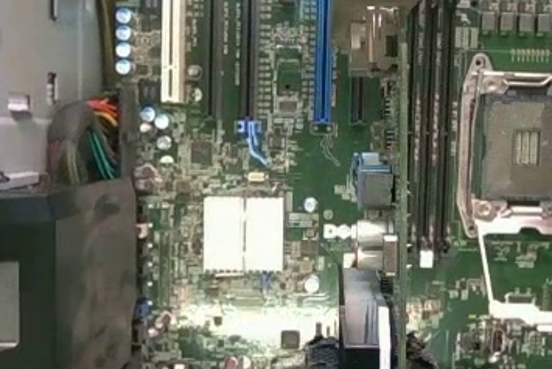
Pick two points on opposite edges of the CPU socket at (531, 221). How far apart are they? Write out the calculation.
Physical span: about 13.9 cm
Opposite edges: (519, 73), (540, 329)
Span in the image = sqrt((540 - 519)^2 + (329 - 73)^2) = 257 px
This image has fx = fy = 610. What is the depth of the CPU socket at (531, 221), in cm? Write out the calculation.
Depth = focal length * physical span / span in the image = 610 * 13.9 / 257 = 33.0 cm
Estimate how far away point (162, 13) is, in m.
0.33
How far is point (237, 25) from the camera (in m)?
0.34
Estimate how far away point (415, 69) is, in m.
0.34
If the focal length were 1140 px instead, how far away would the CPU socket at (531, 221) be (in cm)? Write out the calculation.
Depth = focal length * physical span / span in the image = 1140 * 13.9 / 257 = 61.7 cm
